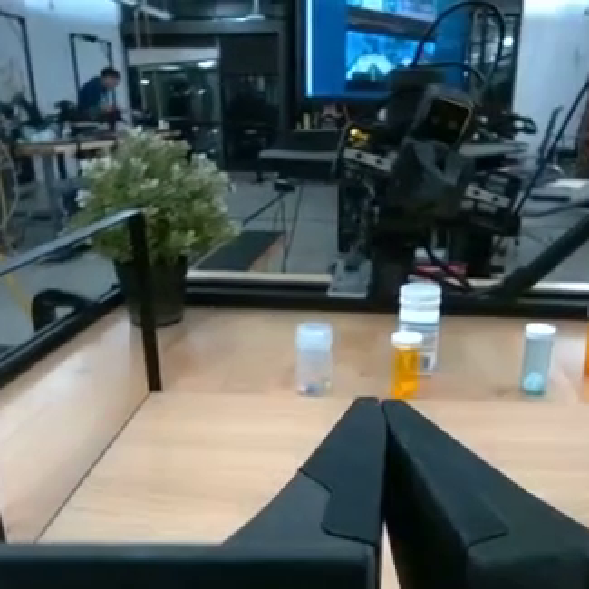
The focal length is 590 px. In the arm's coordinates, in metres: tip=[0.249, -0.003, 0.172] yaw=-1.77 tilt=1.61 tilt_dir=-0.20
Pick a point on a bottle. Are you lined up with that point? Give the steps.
Bottle: pixel (405, 337)
Going straight down, the gripper lands: below the picture
Error right in the picture ≈ 0.055 m
Error up in the picture ≈ 0.383 m
Picture right, in the arm's axes = (cos(yaw), sin(yaw)) = (cos(-1.77), sin(-1.77)) = (-0.198, -0.980)
Picture up, in the arm's axes = (-sin(yaw), cos(yaw)) = (0.980, -0.198)
Move = error right * picture right + error up * picture up = 0.055 * (-0.198, -0.980) + 0.383 * (0.980, -0.198) = (0.364, -0.130) m
New position = tip + move = (0.249, -0.003) + (0.364, -0.130) = (0.613, -0.133) m
Distance to move = sqrt(0.364^2 + (-0.130)^2) = 0.387 m
Lined up (within 0.02 m)? 0.387 >= 0.02, so no
